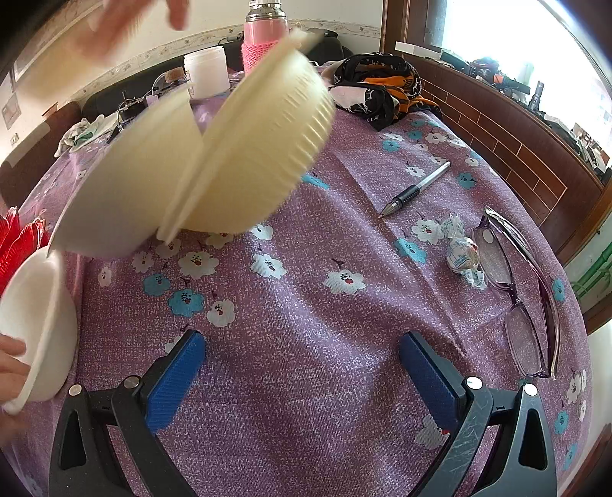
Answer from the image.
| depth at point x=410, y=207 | 16.8 centimeters. |
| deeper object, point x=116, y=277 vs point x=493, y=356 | Point x=116, y=277. |
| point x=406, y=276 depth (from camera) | 13.0 centimeters. |
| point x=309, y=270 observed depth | 13.6 centimeters. |
